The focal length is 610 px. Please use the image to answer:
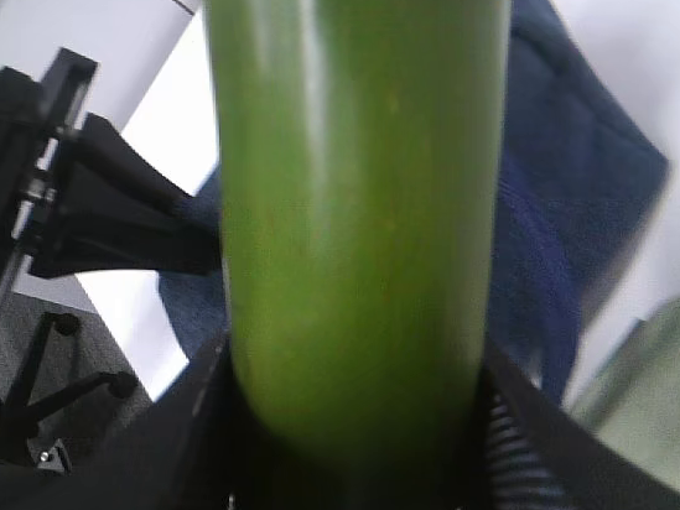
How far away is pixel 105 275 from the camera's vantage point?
2.031 feet

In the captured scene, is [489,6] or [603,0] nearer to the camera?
[489,6]

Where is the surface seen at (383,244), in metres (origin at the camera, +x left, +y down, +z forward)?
(-0.006, -0.001, 0.077)

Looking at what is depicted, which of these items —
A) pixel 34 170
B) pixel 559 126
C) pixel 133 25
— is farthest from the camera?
pixel 133 25

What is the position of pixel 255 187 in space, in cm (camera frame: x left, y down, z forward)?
(1.1, -0.9, 8.1)

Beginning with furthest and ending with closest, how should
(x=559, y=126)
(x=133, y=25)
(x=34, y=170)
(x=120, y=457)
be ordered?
(x=133, y=25) > (x=559, y=126) > (x=34, y=170) > (x=120, y=457)

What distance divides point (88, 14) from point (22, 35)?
7.9cm

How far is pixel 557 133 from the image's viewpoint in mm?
319

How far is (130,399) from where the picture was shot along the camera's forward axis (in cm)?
154.2

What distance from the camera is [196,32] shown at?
0.684m

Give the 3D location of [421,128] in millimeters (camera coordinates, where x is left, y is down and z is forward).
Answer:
(-10, -16, 74)

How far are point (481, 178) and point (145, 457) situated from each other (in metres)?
0.055

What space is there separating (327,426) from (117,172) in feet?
0.631

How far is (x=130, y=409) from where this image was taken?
152.6cm

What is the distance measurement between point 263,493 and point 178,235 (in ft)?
0.575

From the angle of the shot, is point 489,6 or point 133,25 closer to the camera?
point 489,6

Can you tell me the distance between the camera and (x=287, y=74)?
72 mm

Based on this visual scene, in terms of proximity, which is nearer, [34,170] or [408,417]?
[408,417]

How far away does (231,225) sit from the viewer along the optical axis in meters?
0.088

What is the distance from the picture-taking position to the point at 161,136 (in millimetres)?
657

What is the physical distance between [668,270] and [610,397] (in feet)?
0.281

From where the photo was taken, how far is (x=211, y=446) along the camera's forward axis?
8.2 centimetres

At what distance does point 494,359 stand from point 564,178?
0.245 meters
